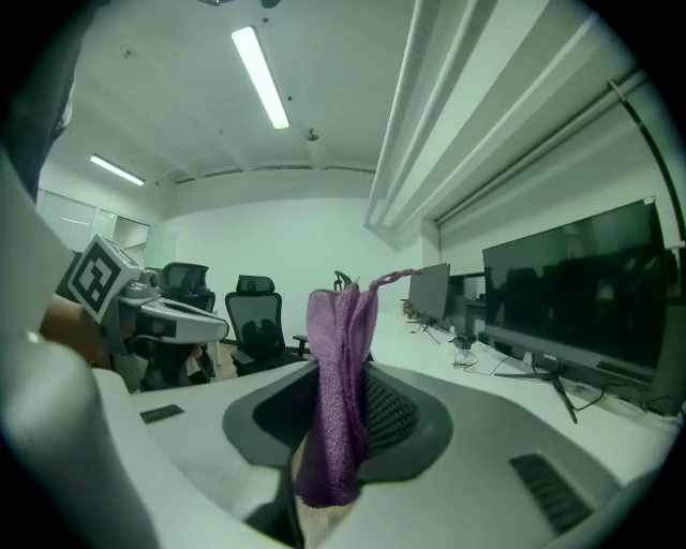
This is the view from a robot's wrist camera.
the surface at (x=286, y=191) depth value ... 246.6 cm
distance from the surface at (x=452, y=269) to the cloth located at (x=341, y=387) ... 160.5 cm
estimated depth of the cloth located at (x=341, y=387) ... 8.9 cm
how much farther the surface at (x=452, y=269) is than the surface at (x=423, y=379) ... 125.2 cm
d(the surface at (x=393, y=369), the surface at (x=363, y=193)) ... 282.3 cm
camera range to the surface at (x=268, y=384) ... 6.6 cm
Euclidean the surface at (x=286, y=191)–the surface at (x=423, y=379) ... 302.6 cm
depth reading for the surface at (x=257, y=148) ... 212.9 cm
